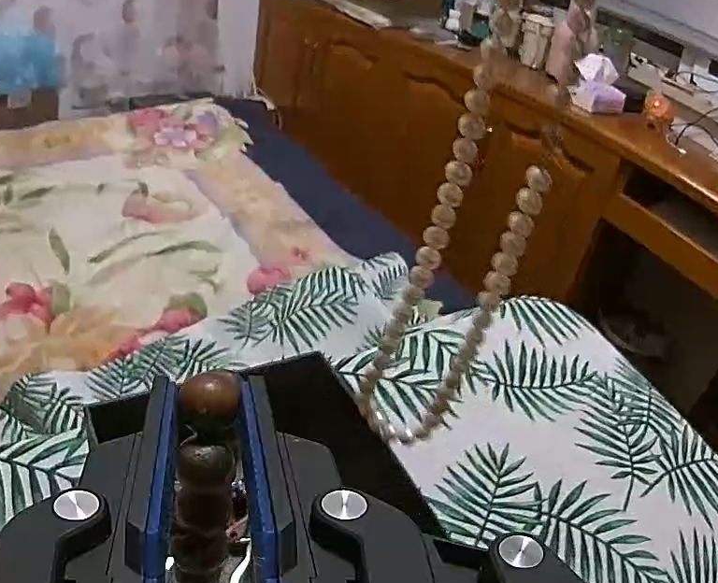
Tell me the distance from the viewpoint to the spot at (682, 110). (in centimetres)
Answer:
136.3
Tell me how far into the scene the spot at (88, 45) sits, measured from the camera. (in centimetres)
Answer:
169.9
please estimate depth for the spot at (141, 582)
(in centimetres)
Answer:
6.7
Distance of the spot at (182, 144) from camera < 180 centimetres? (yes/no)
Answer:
yes
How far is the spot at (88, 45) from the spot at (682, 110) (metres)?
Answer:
1.911
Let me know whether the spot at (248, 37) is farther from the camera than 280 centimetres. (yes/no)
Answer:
no
